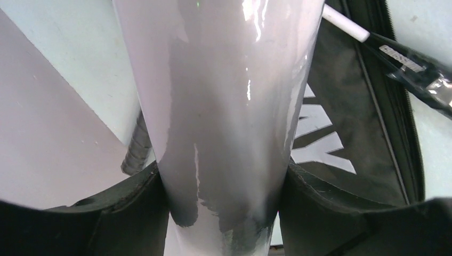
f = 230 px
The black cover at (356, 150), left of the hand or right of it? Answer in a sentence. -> To center on the black cover at (356, 150), the arm must translate right.
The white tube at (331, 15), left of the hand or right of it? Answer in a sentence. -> To center on the white tube at (331, 15), the arm must translate right.
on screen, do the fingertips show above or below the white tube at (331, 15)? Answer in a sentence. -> In the photo, the fingertips are below the white tube at (331, 15).
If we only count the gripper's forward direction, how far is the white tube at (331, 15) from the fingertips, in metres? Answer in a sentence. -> The forward distance from the fingertips along the gripper's axis to the white tube at (331, 15) is 0.067 m.
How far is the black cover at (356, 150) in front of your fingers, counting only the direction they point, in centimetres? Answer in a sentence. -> Along where the gripper points, the separation between its tips and the black cover at (356, 150) is 3.0 cm.
